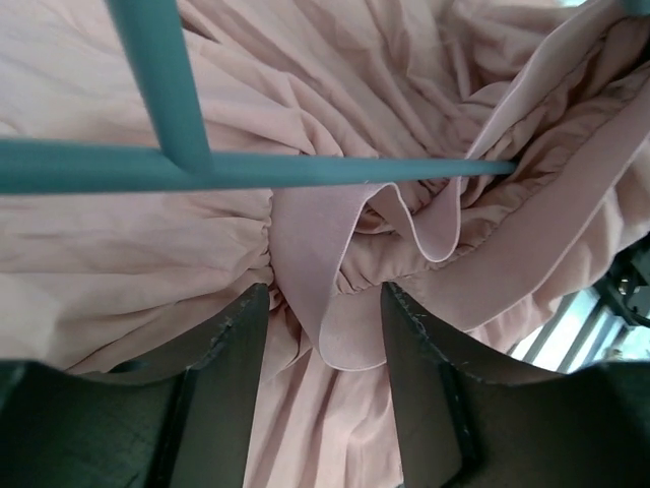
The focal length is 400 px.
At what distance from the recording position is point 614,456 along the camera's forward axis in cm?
3.3

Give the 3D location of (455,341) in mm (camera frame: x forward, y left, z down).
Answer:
(91, -30, 22)

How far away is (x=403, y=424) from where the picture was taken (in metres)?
0.105

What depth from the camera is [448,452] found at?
6.8 cm

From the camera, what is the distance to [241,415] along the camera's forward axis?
102 mm

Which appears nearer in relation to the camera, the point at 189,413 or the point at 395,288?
the point at 189,413

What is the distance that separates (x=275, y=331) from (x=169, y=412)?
125 mm

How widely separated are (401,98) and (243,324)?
0.150 metres

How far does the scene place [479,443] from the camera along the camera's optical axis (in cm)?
5.8

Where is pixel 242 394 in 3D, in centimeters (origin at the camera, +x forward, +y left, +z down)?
(10.3, 2.2, 3.9)

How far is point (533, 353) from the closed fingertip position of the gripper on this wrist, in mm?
212

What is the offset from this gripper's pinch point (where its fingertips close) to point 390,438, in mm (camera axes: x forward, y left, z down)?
(70, -39, 91)

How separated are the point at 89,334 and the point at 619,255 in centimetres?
36.8

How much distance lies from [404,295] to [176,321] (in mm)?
92

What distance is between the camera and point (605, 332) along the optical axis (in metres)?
0.309

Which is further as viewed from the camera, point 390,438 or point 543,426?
point 390,438

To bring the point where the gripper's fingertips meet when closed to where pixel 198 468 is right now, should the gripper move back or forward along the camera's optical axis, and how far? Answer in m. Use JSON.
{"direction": "back", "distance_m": 0.077}

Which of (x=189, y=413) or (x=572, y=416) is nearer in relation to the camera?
(x=572, y=416)

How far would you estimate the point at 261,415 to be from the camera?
18.2 cm

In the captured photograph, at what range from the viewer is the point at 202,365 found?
3.01 inches

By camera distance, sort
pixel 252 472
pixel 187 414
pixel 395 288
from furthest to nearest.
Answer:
pixel 252 472 → pixel 395 288 → pixel 187 414

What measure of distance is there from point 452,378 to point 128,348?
130mm

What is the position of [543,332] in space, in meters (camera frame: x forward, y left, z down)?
(0.289, -0.162, 0.065)

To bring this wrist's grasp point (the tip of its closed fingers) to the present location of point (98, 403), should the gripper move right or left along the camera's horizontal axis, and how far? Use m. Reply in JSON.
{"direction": "left", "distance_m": 0.024}

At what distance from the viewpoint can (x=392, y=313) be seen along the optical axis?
0.123m

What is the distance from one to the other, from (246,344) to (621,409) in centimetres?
8.9

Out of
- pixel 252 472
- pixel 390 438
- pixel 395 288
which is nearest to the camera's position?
pixel 395 288
